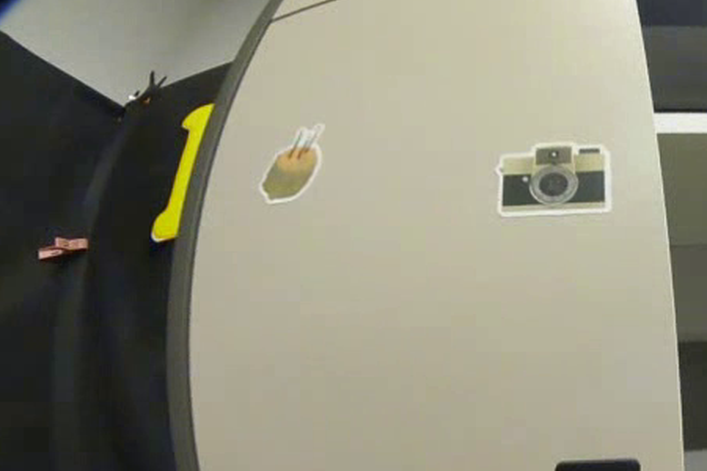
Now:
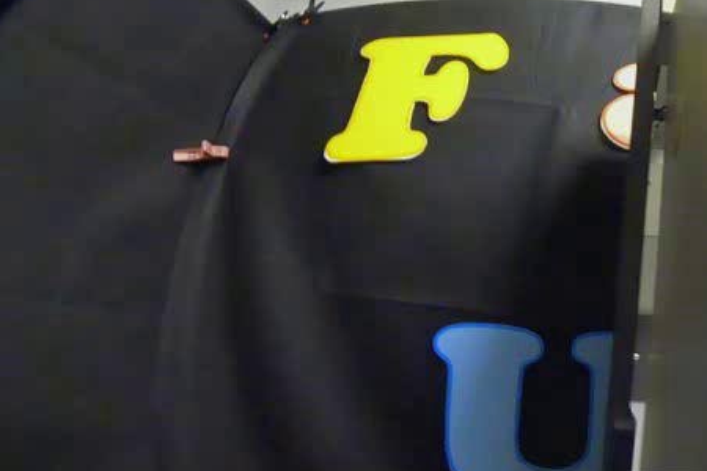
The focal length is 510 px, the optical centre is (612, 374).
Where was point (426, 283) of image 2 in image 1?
hidden
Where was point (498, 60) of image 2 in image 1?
hidden
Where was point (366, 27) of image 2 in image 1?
[191, 97]
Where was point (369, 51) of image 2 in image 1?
[188, 122]
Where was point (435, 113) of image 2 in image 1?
hidden
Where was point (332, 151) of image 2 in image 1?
[157, 230]
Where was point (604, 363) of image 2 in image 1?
hidden
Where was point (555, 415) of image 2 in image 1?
out of view
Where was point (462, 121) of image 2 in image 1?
hidden
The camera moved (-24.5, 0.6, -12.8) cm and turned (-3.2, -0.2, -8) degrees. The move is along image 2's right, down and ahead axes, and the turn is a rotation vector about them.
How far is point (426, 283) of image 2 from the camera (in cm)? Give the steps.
Match in image 1: hidden, so can't triangulate
Estimated depth ≈ 71.1 cm
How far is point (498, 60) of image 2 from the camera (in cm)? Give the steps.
Match in image 1: hidden, so can't triangulate
Estimated depth ≈ 69.1 cm
